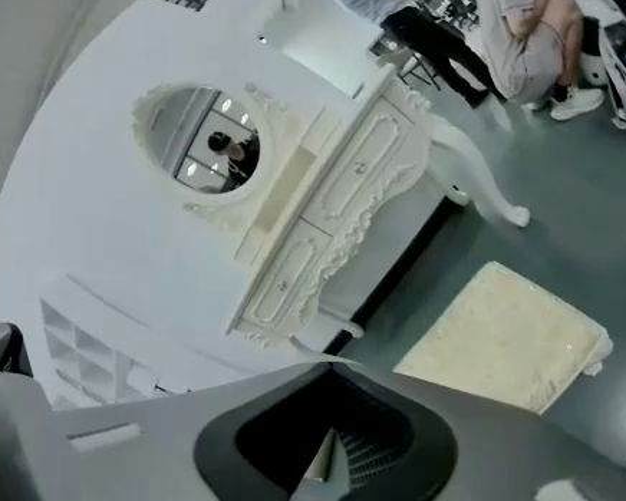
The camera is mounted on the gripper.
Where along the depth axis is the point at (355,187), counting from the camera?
0.563 metres.

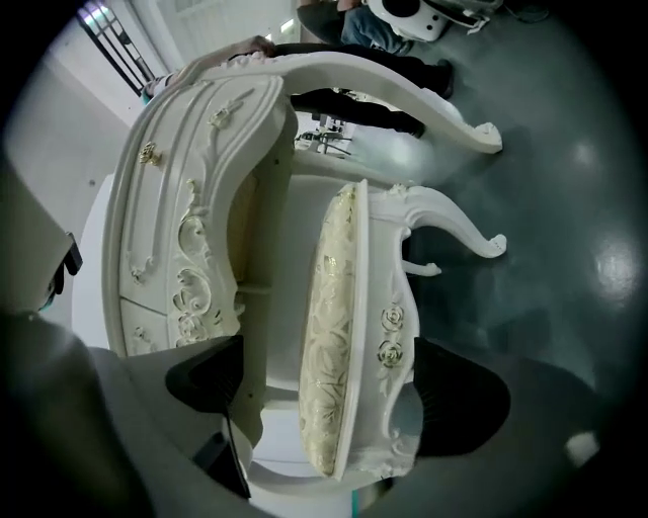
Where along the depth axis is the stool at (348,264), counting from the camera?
0.152 metres.

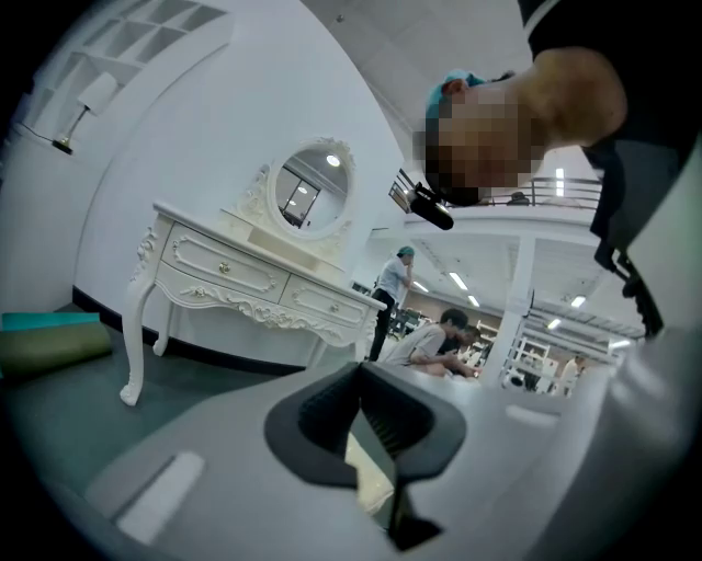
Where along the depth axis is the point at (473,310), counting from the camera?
5.551 metres.

